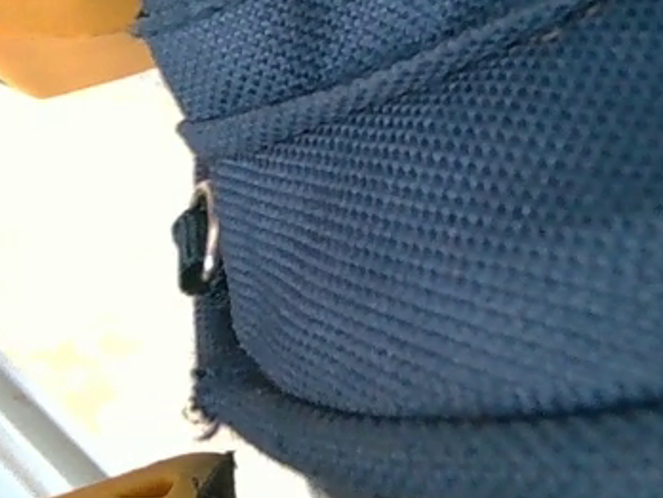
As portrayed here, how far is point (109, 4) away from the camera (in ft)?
0.275

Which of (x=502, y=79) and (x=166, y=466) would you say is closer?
(x=502, y=79)

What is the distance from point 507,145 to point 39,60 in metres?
0.062

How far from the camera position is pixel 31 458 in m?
0.343

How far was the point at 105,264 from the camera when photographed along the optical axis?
317 millimetres

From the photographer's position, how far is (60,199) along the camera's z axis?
33.2 cm

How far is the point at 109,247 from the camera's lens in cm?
31.6

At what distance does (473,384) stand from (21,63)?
0.067m

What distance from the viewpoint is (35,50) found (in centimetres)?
8.3

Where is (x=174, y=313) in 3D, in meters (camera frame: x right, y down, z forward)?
(-0.062, 0.025, 0.299)

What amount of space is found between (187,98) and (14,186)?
12.39 inches

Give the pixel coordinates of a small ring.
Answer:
(208,229)

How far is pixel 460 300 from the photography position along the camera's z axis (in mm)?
47

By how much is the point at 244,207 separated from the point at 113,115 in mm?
270

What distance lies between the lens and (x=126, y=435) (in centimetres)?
31.3

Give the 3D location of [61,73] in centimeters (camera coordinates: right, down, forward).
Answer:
(-3.3, -2.2, 9.1)

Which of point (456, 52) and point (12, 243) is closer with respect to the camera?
point (456, 52)

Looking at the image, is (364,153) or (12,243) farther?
(12,243)
